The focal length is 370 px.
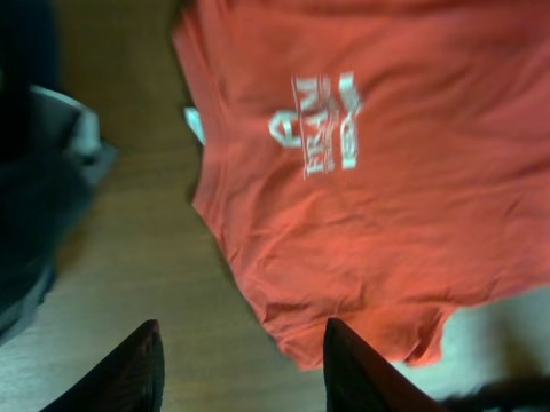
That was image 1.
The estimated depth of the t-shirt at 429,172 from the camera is 41cm.
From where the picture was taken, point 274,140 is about 37cm away.
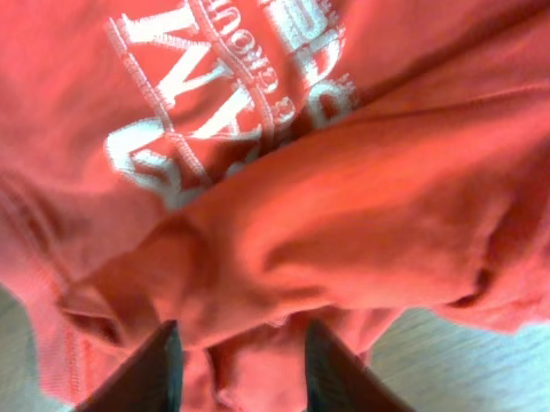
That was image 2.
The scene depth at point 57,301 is 14cm.
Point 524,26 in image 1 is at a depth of 40cm.
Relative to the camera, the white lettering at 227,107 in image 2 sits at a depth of 13cm.
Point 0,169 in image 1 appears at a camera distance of 19cm.
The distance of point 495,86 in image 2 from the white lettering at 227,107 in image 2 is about 9cm.
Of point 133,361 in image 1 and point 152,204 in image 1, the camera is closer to point 133,361 in image 1.
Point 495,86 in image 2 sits 13cm from the camera.
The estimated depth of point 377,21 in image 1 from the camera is 37cm.
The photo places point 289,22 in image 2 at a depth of 13cm.
